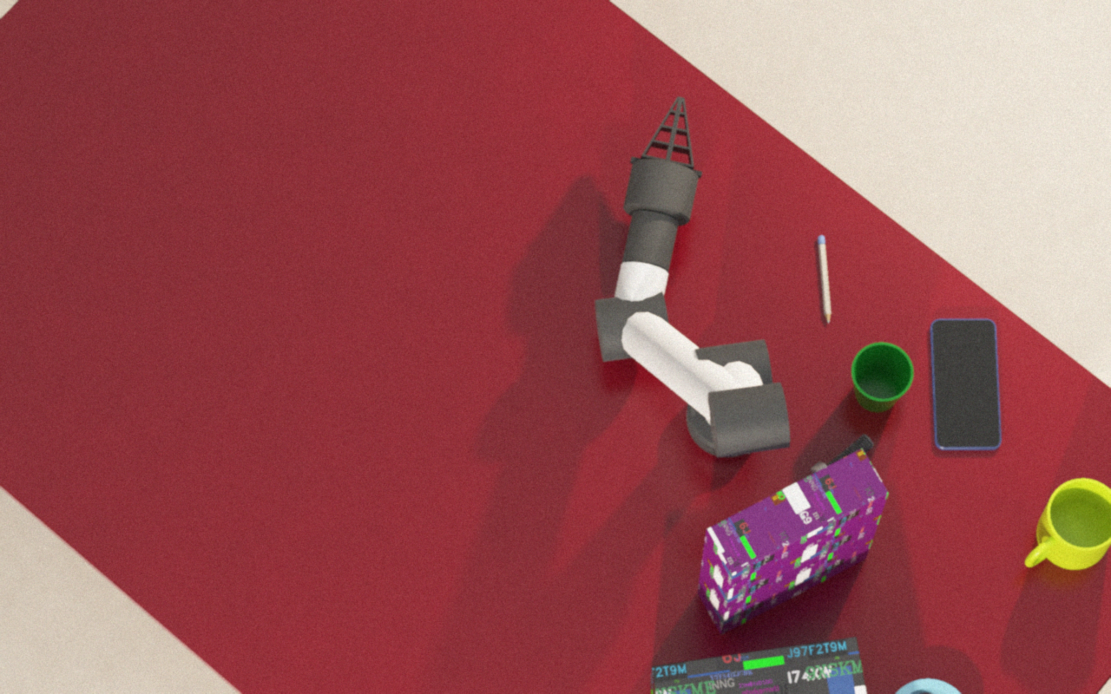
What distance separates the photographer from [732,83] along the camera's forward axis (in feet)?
15.332

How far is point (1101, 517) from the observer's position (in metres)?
3.682

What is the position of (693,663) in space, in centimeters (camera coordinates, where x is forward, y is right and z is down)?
(353.4, 15.4, 35.3)

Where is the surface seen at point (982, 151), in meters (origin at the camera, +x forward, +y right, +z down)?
(4.637, 0.624, -0.286)

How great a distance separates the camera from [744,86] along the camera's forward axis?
4.672 metres

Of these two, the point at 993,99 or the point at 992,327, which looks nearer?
the point at 992,327

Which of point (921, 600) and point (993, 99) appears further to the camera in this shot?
point (993, 99)

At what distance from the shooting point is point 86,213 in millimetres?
3814

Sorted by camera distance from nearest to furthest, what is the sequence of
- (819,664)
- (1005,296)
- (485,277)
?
1. (819,664)
2. (485,277)
3. (1005,296)

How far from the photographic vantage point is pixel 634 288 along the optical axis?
12.065ft

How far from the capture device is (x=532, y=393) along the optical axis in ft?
12.266

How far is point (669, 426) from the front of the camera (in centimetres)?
372.4

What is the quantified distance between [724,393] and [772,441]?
0.074 m

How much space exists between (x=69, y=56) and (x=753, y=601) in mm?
1086

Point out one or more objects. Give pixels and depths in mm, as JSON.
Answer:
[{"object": "mug", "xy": [1074, 526], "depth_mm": 3678}, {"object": "box", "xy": [791, 540], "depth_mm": 3388}]

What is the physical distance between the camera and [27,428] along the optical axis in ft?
12.235

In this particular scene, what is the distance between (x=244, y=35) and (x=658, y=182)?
571 mm

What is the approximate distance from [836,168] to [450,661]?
128.5cm
